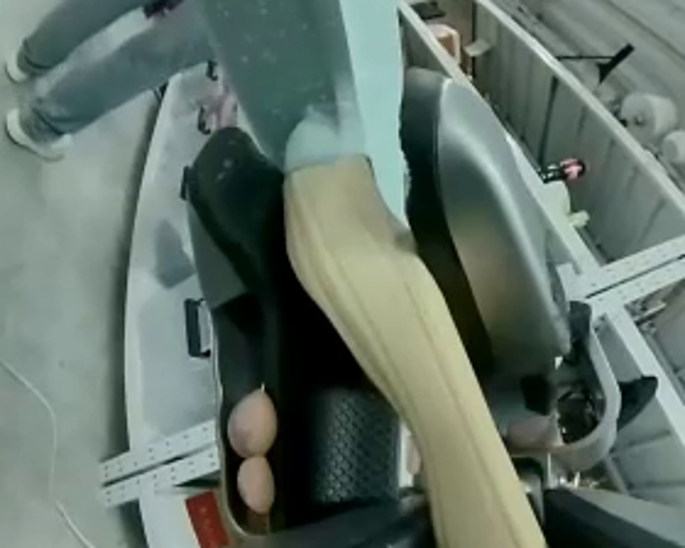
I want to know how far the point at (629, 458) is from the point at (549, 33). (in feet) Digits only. 11.6
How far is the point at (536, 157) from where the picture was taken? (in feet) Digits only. 5.6
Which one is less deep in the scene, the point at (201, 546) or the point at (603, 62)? point at (201, 546)
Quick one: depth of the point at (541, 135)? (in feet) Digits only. 5.2
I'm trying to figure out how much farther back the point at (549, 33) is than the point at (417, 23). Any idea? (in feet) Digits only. 3.7
